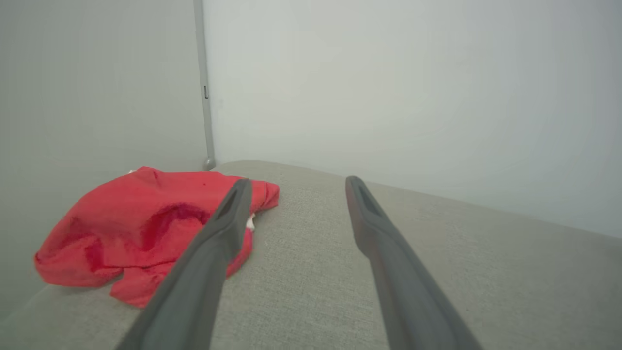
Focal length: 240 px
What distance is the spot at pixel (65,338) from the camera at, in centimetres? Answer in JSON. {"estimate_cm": 19.2}
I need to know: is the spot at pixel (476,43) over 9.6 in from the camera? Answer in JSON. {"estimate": true}
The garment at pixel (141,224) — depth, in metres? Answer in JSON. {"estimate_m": 0.229}
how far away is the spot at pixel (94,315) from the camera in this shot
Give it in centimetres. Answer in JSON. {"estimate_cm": 21.0}
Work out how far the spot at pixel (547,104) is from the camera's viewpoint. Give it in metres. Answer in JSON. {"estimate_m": 0.500}
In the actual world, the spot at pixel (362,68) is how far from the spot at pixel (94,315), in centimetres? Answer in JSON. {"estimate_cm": 62.1}
